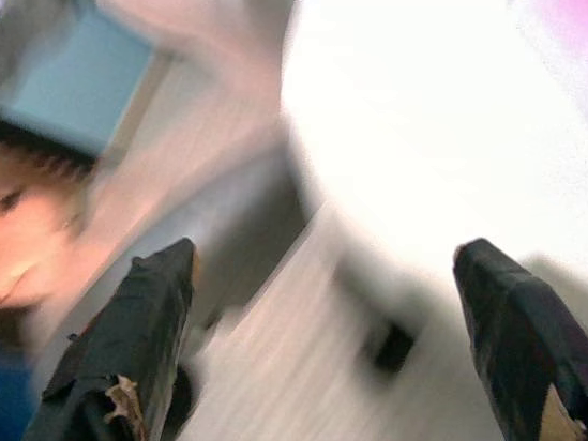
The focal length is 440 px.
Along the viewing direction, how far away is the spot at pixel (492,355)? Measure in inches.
3.4 inches from the camera.

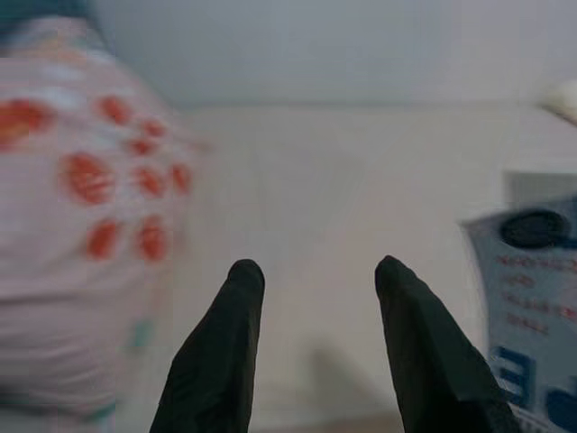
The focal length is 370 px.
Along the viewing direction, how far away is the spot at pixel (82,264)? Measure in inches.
15.5 inches from the camera.

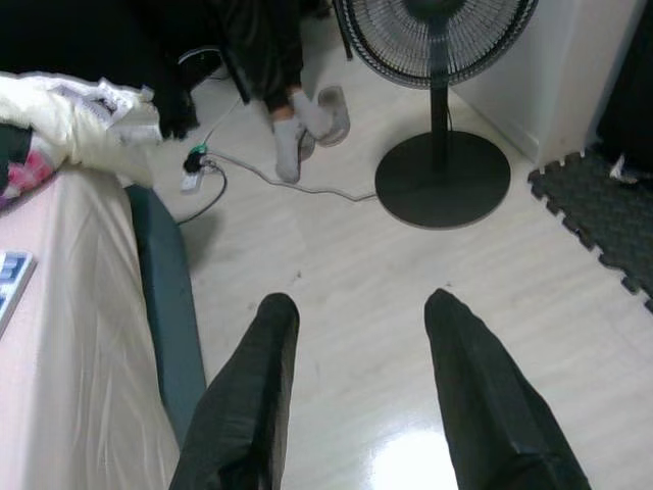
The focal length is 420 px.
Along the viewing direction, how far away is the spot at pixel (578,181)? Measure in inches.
36.2 inches from the camera.

